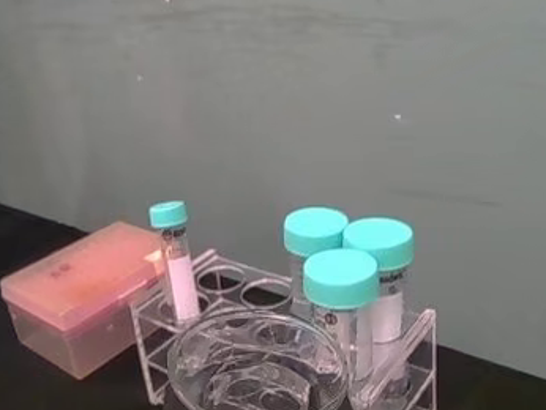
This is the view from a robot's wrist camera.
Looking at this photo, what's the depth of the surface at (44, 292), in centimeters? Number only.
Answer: 42.1
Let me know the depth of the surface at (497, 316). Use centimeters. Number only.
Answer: 71.9
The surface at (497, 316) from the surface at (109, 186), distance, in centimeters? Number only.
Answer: 64.3
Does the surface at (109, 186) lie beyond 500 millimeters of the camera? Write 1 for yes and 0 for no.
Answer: 1
